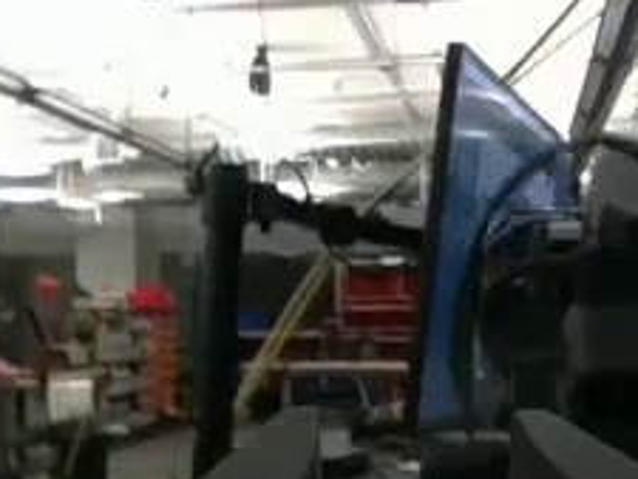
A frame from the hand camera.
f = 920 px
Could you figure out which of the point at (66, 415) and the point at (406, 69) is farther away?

The point at (406, 69)

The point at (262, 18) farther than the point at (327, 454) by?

Around 12.6 ft

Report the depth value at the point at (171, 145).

Around 18.2 ft

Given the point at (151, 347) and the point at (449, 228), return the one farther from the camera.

The point at (151, 347)

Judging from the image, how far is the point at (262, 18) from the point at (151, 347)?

Around 6.2 ft

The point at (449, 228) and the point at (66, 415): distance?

Around 12.5 ft

